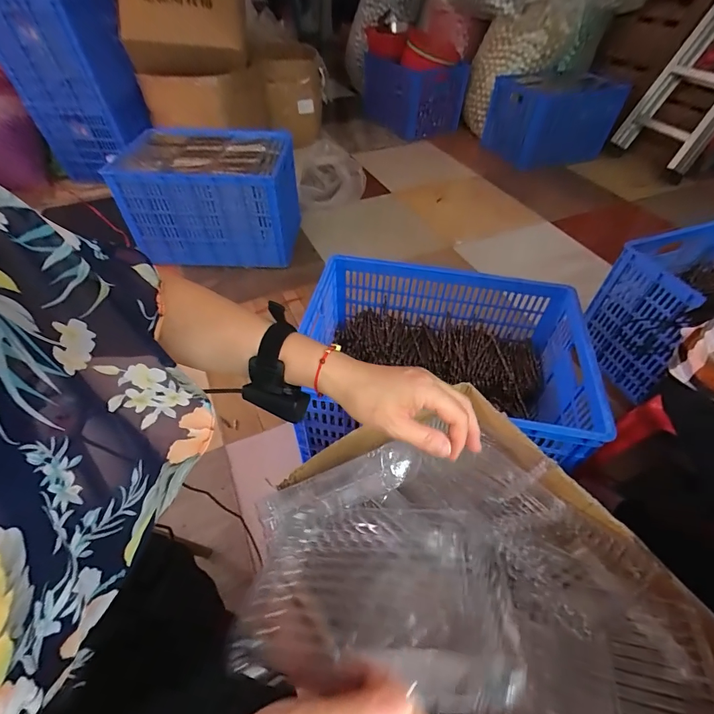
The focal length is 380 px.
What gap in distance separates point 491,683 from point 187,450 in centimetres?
40.6

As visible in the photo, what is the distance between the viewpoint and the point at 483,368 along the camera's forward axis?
103.9cm

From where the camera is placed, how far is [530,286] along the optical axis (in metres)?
0.98

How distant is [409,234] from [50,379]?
1704mm

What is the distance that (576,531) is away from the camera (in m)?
0.52

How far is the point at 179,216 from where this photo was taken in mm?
1444

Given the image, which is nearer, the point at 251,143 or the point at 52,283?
the point at 52,283

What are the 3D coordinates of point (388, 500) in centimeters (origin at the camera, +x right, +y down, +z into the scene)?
(3.9, 18.0, 47.4)

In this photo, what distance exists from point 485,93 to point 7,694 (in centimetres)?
295.3

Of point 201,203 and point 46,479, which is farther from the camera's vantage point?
point 201,203

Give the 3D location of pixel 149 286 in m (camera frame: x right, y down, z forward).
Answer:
(-0.187, -0.064, 0.341)

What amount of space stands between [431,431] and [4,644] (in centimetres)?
28.9

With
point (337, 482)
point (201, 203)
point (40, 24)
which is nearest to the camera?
point (337, 482)

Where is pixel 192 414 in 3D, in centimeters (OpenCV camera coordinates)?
(-15.9, 5.5, 36.6)

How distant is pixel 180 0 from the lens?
148.7 cm

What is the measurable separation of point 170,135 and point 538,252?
65.00 inches

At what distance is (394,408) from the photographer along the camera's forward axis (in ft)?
1.08

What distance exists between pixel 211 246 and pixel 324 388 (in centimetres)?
140.5

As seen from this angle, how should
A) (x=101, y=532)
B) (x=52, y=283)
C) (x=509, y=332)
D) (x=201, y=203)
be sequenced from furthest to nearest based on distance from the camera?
(x=201, y=203) > (x=509, y=332) > (x=101, y=532) > (x=52, y=283)

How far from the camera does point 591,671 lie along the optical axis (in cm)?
41.4

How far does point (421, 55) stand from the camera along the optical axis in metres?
2.14

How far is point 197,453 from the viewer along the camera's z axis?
0.39m

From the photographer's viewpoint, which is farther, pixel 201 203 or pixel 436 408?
pixel 201 203
